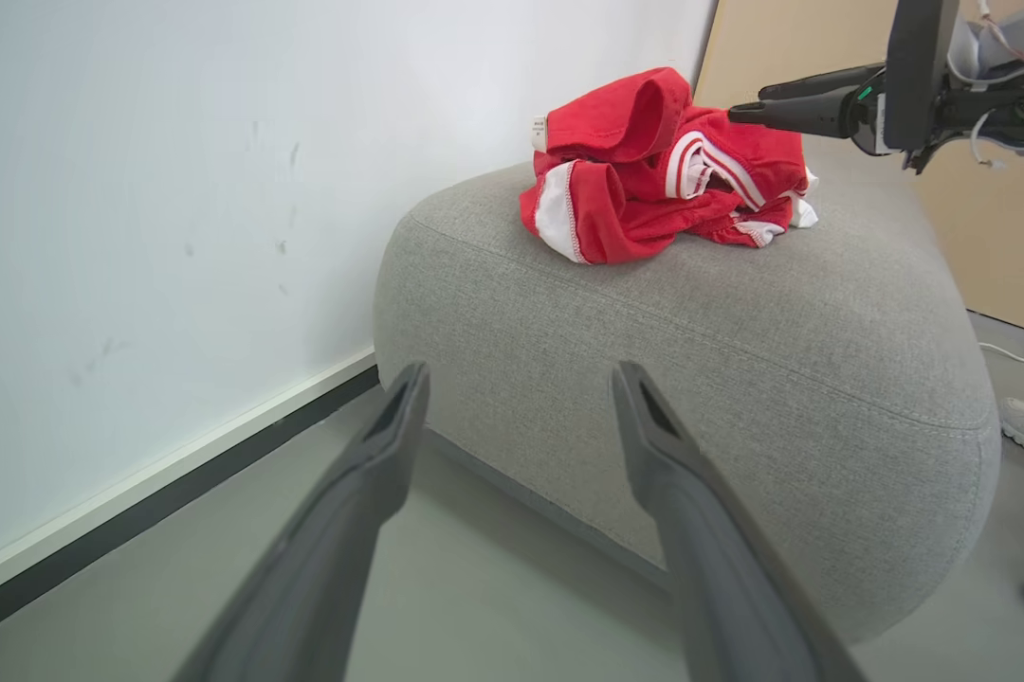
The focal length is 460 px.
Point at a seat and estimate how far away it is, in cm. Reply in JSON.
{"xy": [717, 379], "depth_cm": 32.9}
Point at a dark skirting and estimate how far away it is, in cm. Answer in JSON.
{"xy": [148, 511], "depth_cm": 46.3}
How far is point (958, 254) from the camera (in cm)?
121.4
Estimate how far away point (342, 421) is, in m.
0.627
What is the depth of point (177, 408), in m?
0.459
